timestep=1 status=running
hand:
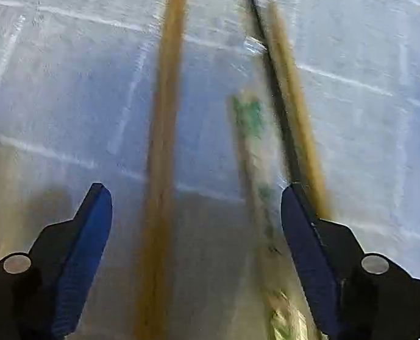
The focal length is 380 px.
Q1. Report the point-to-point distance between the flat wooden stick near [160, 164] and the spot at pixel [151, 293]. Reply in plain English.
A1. Best guess: 5.7 cm.

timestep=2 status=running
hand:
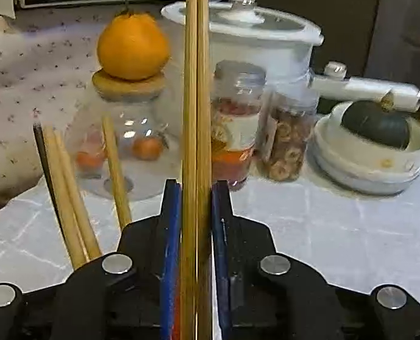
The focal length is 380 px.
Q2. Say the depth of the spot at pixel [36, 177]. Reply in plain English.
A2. Somewhere near 57.3 cm.

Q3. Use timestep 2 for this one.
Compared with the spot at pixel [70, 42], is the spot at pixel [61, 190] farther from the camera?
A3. No.

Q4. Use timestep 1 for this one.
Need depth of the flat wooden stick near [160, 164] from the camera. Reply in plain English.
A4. 16.5 cm from the camera.

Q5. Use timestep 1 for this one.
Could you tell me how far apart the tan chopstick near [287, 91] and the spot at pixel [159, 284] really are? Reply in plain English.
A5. Estimated: 10.7 cm.

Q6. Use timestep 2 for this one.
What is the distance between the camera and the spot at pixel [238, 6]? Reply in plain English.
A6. Estimated at 49.7 cm.

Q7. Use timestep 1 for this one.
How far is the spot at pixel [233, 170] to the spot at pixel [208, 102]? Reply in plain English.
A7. I get 3.4 cm.

